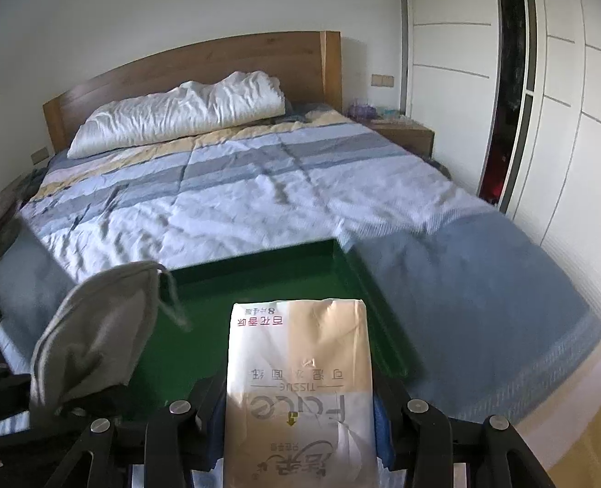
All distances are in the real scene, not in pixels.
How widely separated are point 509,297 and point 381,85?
5.847 ft

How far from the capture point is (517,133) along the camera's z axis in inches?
37.80

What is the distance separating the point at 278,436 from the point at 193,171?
0.873m

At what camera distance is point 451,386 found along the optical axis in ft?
0.877

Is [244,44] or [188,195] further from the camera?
[244,44]

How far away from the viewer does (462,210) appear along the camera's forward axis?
55.2 centimetres

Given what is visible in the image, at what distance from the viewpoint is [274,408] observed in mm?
78

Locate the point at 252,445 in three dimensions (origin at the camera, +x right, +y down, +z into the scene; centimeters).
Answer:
(-1.5, 6.1, 7.0)

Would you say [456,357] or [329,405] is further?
[456,357]

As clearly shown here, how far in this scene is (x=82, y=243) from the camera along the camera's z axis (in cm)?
55.6

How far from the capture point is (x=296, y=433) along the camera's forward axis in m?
0.073

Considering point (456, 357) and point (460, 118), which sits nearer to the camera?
point (456, 357)

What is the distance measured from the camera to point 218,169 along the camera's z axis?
2.650ft

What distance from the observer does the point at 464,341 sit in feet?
1.028

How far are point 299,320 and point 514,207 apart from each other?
4.691 ft

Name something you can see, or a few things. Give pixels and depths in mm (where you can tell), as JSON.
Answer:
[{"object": "grey cloth", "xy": [97, 329]}, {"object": "white pillow", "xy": [184, 109], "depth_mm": 1075}, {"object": "nightstand", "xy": [404, 132], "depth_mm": 1533}, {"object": "beige soft tissue pack", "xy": [299, 380], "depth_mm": 83}, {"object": "bed", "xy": [248, 187], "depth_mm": 676}]

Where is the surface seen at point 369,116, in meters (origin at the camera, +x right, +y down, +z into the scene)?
(0.424, -0.810, 1.638)

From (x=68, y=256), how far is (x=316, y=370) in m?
0.709
